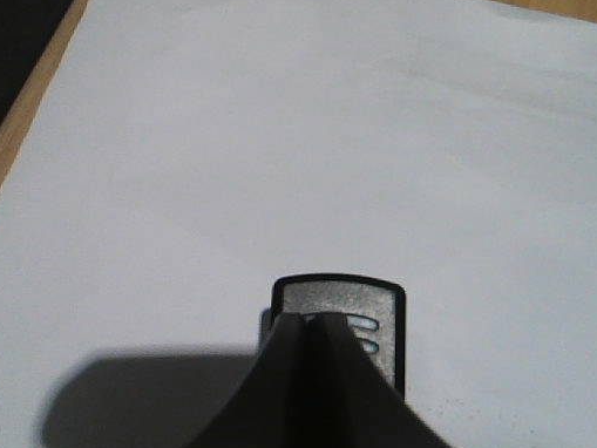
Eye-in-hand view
Quick one: depth of point (465, 260)?
[1] 0.050 m [2] 0.213 m [3] 0.025 m [4] 0.104 m
2
i need the depth for point (55, 395)
[1] 0.327 m [2] 0.195 m
2
Need to know the nearer one: point (409, 442) or point (264, 8).
[1] point (264, 8) [2] point (409, 442)
2
